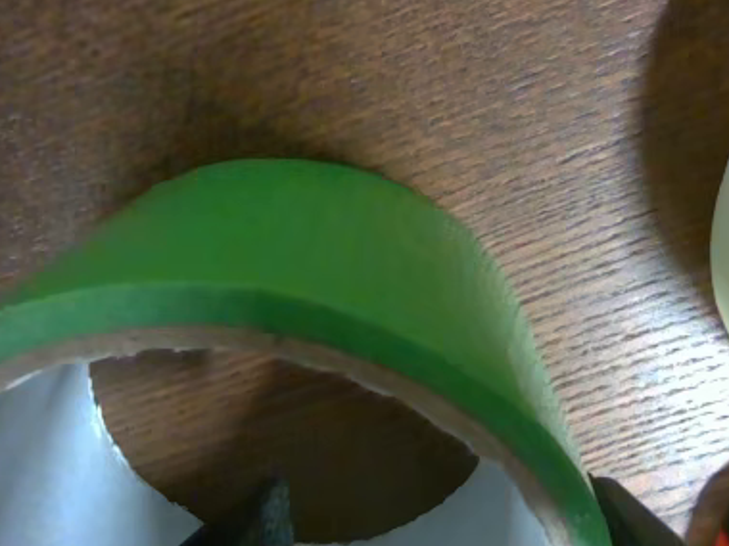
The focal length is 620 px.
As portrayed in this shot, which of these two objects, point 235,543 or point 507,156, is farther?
point 507,156

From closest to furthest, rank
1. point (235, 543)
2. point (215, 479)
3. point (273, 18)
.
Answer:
point (235, 543), point (273, 18), point (215, 479)

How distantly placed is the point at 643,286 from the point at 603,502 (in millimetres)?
45

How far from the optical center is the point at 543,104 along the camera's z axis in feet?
0.314

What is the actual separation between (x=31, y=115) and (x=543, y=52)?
0.080 m

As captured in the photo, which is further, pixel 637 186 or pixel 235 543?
pixel 637 186

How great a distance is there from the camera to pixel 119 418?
0.406 feet

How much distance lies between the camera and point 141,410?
123 millimetres

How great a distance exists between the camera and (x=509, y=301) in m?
0.098

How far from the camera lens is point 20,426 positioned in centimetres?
9.4

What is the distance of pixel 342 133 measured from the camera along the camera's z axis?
99mm

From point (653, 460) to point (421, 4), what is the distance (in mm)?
98

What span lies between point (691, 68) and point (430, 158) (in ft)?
0.142

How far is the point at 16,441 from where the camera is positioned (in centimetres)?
9.4

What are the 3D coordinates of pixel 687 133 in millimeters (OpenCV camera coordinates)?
(52, -23, 95)

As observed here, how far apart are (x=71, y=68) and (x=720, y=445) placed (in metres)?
0.135

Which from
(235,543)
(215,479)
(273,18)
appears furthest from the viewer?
(215,479)

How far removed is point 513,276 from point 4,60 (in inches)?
3.39

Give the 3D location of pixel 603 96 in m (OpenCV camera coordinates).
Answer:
(0.038, -0.028, 0.095)

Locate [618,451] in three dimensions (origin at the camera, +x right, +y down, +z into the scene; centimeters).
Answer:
(5.2, 3.6, 12.1)

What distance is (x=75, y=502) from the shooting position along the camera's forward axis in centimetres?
10.8

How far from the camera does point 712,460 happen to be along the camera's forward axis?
120 mm

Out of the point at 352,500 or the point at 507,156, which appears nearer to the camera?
the point at 507,156
